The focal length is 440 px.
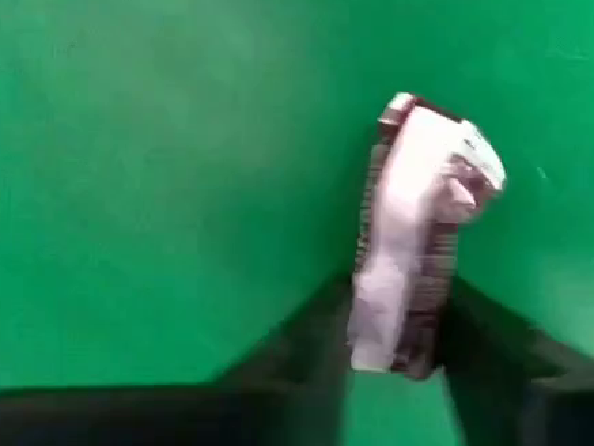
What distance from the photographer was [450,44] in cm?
8.5

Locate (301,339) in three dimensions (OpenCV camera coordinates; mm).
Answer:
(1, 19, 72)

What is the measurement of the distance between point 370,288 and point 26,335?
96mm

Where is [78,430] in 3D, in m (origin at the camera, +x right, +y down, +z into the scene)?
(-0.018, 0.017, 0.039)

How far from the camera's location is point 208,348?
11.7 cm

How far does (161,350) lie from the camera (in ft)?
0.394

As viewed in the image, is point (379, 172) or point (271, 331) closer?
point (379, 172)

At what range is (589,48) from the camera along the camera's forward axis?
0.257 ft

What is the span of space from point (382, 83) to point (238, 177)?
3.8 cm

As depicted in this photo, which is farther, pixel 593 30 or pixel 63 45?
pixel 63 45

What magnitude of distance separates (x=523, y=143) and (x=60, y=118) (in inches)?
4.09

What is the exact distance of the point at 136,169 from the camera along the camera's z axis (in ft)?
0.354

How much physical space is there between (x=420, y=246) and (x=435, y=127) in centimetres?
2.4

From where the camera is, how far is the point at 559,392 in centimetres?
5.0

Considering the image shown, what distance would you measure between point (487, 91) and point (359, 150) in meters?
0.029

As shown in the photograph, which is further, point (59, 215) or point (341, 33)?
point (59, 215)

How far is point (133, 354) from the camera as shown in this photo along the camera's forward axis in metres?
0.122

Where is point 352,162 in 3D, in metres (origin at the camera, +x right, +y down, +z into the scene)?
(0.012, -0.013, 0.096)

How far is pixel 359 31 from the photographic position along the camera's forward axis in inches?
3.47

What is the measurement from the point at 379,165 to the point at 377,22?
0.094 feet

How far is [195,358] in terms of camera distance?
118 mm
